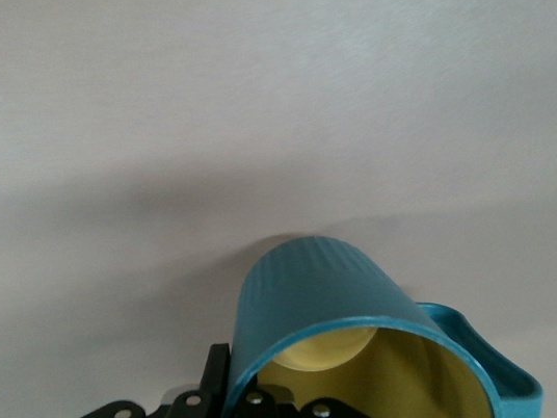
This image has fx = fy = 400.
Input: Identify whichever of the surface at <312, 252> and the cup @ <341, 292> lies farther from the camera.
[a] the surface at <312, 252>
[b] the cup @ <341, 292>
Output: a
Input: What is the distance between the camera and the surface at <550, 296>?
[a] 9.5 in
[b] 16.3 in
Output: a
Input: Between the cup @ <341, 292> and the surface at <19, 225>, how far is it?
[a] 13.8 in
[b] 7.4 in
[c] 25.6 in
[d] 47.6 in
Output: b
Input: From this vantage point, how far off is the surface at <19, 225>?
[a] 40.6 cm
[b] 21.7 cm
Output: b
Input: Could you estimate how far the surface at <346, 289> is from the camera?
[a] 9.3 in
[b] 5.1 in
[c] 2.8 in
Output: b
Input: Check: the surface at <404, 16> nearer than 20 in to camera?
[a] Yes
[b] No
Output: a
